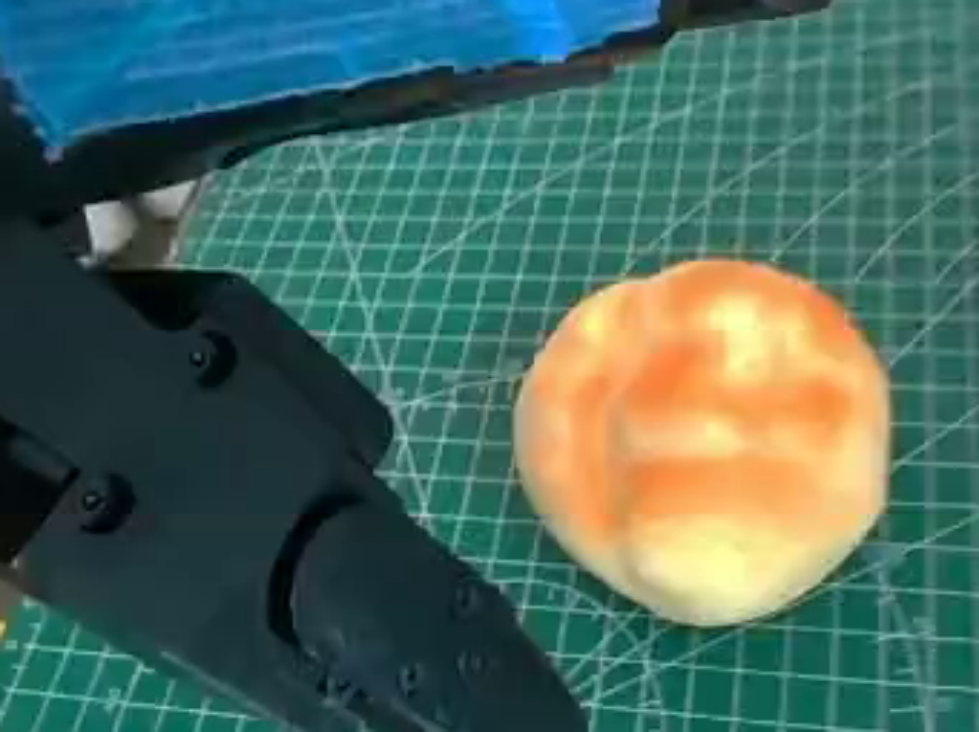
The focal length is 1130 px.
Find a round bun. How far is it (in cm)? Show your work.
Pixel: (707, 440)
Endpoints: (515, 443), (888, 443)
Span in pixels = 888 − 515 = 373 px
Physical span ≈ 7.5 cm
Depth = focal length × physical span / span in pixels = 1130 × 7.5 / 373 = 22.7 cm
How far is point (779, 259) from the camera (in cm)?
29.4
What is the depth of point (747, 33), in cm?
34.6
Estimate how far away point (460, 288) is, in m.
0.305
